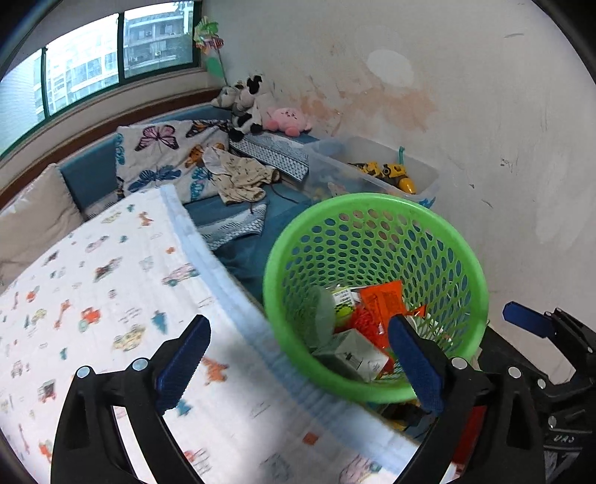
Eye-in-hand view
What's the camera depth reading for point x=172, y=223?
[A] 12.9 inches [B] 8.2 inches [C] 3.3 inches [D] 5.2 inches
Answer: [A]
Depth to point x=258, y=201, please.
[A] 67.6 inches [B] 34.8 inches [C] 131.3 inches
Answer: [B]
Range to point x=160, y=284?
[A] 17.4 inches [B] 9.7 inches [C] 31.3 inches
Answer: [B]
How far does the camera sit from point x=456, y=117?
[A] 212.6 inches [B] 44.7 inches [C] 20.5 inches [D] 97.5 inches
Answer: [C]
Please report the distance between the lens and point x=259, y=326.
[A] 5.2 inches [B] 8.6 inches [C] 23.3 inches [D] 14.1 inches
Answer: [B]
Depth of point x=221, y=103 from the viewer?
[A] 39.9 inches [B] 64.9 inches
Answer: [A]
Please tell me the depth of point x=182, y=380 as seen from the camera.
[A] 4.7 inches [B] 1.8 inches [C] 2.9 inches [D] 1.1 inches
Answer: [C]
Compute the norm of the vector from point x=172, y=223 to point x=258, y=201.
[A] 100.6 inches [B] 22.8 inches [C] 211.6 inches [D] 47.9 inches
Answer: [B]
